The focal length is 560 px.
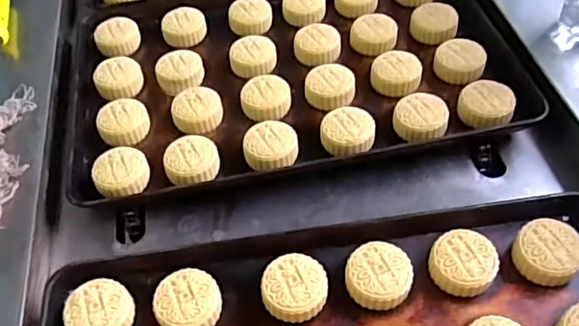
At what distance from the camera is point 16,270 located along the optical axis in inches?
22.91

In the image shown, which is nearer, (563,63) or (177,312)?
(177,312)

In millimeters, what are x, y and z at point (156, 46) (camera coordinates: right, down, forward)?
(-211, -184, 892)

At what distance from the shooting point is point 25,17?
2.978ft

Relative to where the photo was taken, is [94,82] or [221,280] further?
[94,82]

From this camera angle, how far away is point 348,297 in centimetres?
56.9

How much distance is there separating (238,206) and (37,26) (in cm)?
47.1

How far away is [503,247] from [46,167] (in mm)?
552

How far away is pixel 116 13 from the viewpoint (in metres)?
0.902

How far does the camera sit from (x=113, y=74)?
0.795 metres

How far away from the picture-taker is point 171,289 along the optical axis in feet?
1.831

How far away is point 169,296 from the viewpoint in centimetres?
55.2

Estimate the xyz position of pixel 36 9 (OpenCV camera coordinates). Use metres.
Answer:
(-0.414, -0.249, 0.921)

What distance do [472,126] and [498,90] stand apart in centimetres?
5.8

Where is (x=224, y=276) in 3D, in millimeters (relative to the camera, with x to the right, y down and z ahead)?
(-70, 122, 590)

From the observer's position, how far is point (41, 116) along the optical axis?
2.452 feet

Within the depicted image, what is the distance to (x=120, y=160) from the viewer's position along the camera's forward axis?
68.0 centimetres

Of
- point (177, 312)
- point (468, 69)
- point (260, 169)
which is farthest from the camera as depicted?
point (468, 69)

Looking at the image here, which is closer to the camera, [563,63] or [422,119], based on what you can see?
[422,119]

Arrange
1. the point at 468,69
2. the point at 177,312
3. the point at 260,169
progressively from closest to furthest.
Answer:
1. the point at 177,312
2. the point at 260,169
3. the point at 468,69

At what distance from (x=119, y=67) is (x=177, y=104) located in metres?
0.127

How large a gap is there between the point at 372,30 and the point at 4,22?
1.814 feet

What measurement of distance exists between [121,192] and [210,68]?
255 mm
